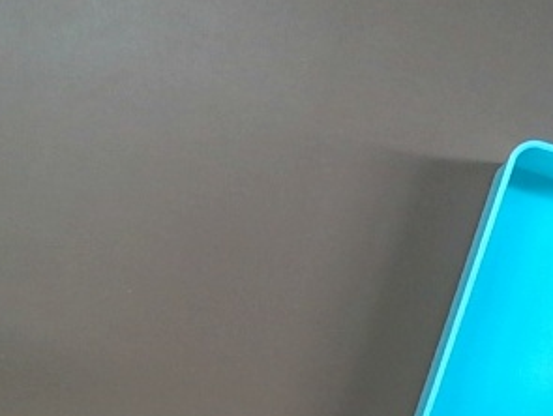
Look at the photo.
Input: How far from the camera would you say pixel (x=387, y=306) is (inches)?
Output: 20.8 inches
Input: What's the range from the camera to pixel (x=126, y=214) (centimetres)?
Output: 55.6 centimetres
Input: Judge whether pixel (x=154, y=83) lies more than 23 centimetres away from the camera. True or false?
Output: true
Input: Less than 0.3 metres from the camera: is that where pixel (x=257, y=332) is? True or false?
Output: false
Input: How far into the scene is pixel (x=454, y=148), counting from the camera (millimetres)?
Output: 519 millimetres
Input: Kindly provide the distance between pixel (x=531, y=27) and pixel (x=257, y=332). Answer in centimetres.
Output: 29.4 centimetres
